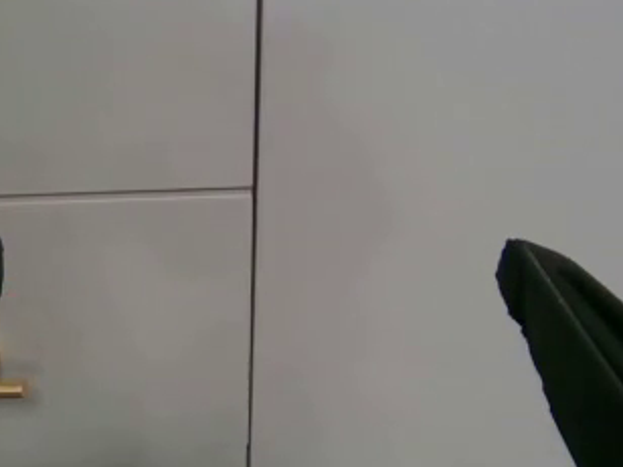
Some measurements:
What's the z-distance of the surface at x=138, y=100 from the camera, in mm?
287 millimeters.
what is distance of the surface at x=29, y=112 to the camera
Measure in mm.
281 millimeters.
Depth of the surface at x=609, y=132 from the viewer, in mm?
343 millimeters.
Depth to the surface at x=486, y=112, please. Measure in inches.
12.7 inches.
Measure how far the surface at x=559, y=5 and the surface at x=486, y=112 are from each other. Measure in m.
0.052 meters.
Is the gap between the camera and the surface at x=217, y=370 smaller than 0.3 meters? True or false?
False.
